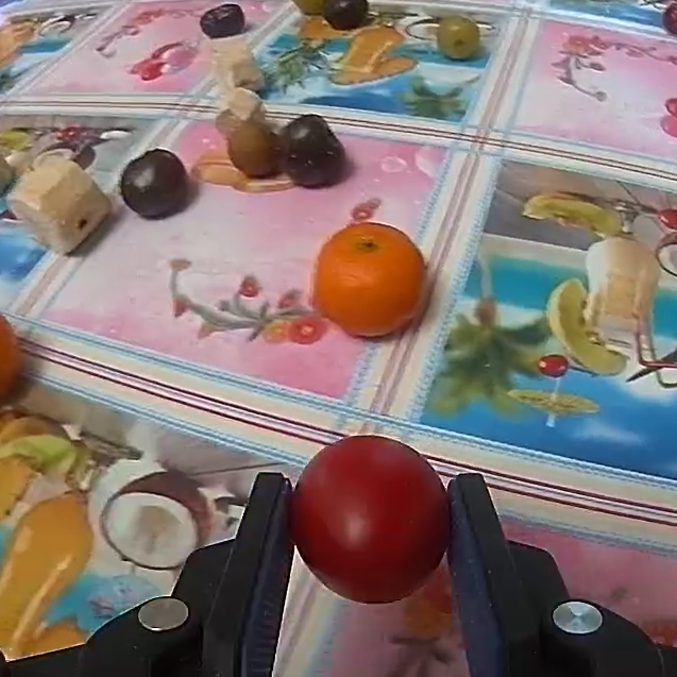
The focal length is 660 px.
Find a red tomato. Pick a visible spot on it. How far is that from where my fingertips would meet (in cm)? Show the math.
Where the fingertips would meet: at (366, 503), depth ≈ 12.9 cm
Red tomato: at (369, 518), depth ≈ 10.6 cm
Ahead = object depth - fingertip depth = 10.6 - 12.9 = -2.3 cm
Right of the fingertips ≈ 0.0 cm
Down from the fingertips ≈ -0.4 cm
Distance = √(ahead² + right² + down²) = √((-2.3)² + 0.0² + (-0.4)²) = 2.3 cm
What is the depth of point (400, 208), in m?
0.244
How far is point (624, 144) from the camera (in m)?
0.262
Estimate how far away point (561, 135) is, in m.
0.267
